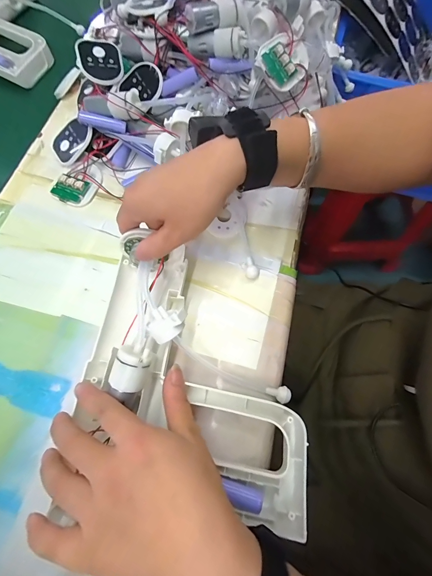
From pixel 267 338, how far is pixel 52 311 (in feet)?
0.693

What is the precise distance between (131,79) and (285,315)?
326 millimetres

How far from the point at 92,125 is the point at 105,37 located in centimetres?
14.3

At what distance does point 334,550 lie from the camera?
0.393 metres

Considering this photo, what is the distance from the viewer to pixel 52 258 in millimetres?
310

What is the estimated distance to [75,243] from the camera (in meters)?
0.315

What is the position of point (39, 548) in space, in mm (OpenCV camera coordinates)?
(-102, 150, 179)

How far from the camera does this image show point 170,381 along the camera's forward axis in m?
0.230

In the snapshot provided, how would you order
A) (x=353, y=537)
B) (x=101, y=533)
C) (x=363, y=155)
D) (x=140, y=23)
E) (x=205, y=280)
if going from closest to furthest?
(x=101, y=533), (x=363, y=155), (x=205, y=280), (x=140, y=23), (x=353, y=537)

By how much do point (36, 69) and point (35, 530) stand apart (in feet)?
1.762

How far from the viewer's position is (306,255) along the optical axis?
3.106 ft

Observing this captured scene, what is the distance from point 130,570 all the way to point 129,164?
35.7 cm

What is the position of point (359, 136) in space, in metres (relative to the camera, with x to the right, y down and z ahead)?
(0.118, -0.126, 0.230)

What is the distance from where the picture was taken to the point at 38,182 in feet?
1.116

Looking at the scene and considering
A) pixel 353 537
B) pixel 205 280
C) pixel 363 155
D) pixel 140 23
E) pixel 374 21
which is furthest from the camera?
pixel 374 21

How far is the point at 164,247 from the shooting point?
22.8 cm

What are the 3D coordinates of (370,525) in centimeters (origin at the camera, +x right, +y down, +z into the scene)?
(21.0, 32.0, 40.0)

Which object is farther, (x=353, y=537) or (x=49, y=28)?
(x=49, y=28)

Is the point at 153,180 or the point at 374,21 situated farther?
the point at 374,21

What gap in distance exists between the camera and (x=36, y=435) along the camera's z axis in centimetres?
26.2

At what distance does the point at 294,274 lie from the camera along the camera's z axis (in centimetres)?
30.4

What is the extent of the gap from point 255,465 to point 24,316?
0.251 metres

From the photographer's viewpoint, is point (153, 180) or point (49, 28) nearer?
point (153, 180)
